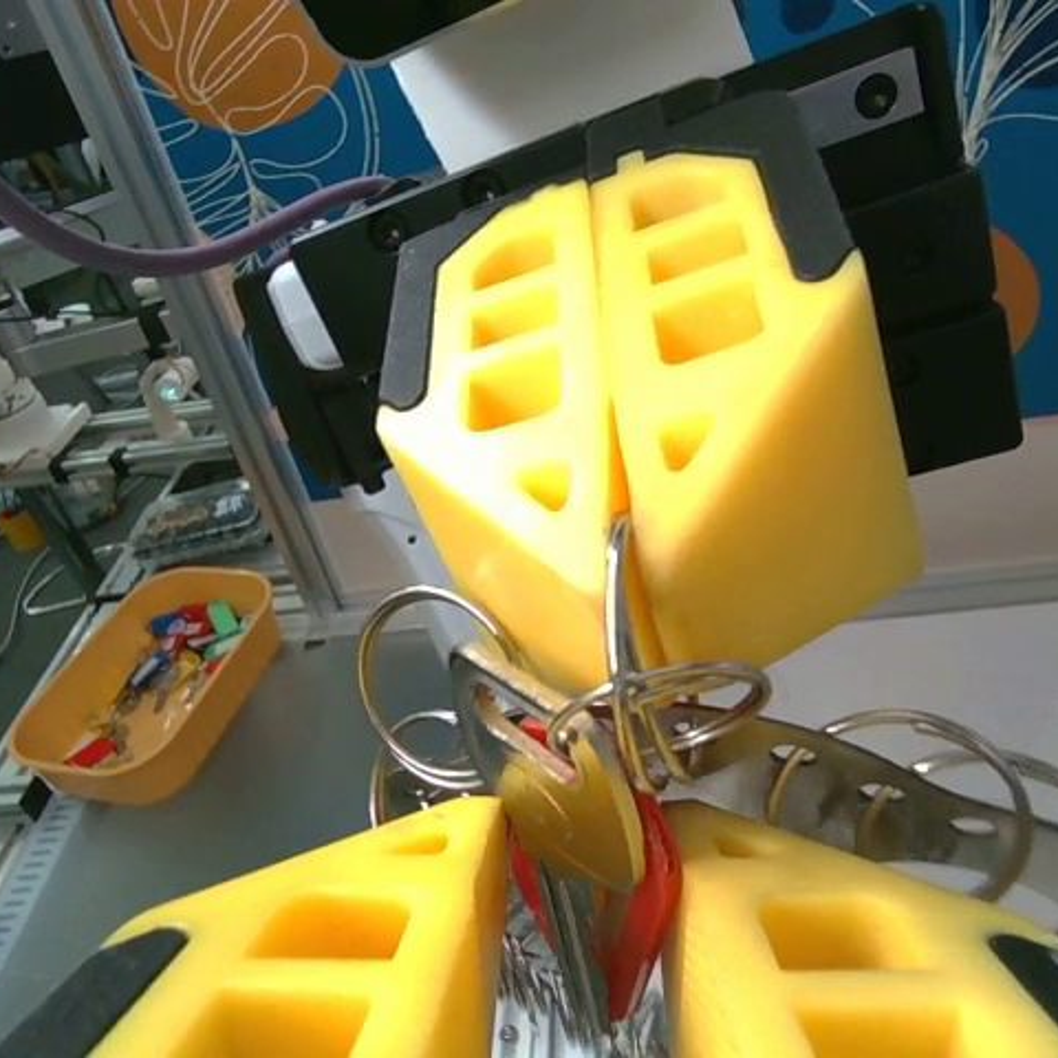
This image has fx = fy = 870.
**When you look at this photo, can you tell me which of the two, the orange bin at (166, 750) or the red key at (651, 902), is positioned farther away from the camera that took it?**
The orange bin is more distant.

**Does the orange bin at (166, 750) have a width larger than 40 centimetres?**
No.

